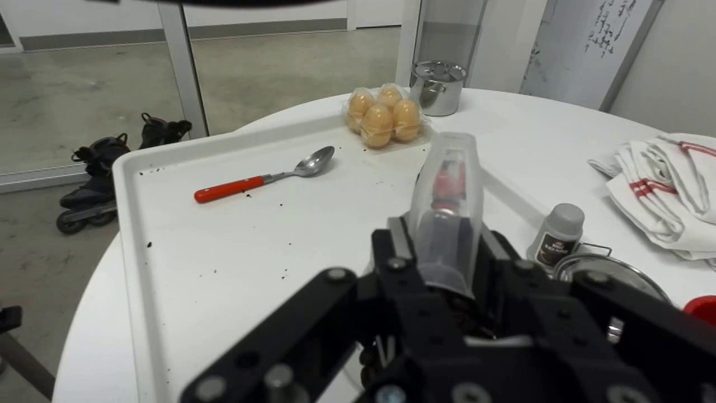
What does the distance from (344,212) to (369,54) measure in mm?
2810

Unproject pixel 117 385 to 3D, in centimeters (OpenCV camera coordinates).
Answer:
(-20.1, 15.3, 34.3)

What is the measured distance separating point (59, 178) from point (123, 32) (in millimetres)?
1430

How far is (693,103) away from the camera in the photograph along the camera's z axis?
92.2cm

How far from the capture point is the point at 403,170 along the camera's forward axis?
1.895 ft

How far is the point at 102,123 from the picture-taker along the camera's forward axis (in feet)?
6.77

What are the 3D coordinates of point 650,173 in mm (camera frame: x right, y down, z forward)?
(368, -36, 515)

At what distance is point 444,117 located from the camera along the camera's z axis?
2.323 ft

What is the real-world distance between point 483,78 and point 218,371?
157.7cm

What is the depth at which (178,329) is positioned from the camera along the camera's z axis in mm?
378

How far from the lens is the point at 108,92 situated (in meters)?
2.32

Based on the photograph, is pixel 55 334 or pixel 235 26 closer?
pixel 55 334

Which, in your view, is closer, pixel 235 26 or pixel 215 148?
pixel 215 148

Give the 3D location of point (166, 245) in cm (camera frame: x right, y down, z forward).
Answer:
(-21.5, 4.9, 46.1)

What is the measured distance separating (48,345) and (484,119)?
4.335ft

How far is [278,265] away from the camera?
43.9 cm

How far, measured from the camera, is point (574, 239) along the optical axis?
0.41 metres

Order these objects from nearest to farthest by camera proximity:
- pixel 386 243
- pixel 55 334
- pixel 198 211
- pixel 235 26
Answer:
pixel 386 243
pixel 198 211
pixel 55 334
pixel 235 26

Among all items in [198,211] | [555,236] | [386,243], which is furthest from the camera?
[198,211]

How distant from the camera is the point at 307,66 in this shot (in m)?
2.85

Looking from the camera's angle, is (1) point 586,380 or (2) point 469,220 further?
(2) point 469,220

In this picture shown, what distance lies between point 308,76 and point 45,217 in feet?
5.51

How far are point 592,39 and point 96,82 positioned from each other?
2.54 m
